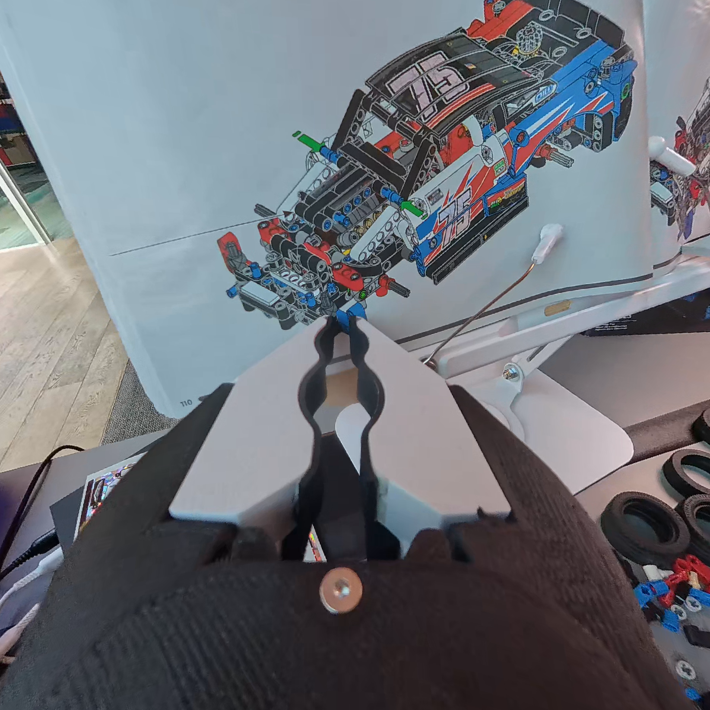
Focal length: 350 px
| camera range to point <354, 205> (inches) | 6 |
| camera range to point <395, 350> (inches) | 4 |
| camera range to point <76, 647> (inches) | 2 |
